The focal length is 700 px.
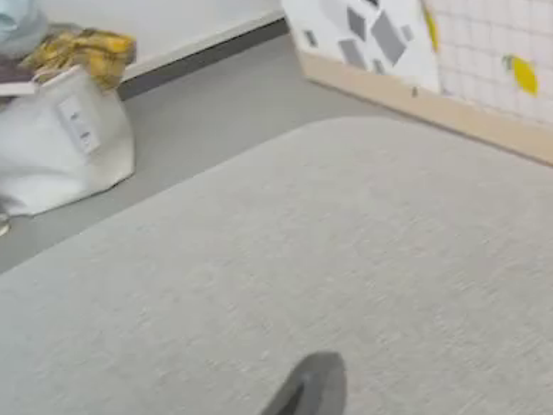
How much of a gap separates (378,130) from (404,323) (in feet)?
1.000

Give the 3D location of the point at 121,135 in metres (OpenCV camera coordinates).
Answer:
(-0.320, -0.149, 1.683)

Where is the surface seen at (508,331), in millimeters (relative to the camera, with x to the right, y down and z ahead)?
(120, 64, 349)

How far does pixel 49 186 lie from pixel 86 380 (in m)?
1.233

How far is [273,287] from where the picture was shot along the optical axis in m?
0.455

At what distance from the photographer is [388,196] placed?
51.6 cm

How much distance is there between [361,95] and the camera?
1660mm

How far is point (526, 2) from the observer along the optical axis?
107.8 centimetres

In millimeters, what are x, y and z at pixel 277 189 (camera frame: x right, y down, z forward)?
(3, -14, 582)

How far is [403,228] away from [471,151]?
0.127 meters

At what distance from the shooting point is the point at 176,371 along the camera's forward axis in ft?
1.362

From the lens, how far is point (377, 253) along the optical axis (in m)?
0.451

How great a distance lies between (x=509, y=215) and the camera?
1.484 ft

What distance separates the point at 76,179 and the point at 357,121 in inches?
40.64

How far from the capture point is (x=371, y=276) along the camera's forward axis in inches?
17.02

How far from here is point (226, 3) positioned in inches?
83.86
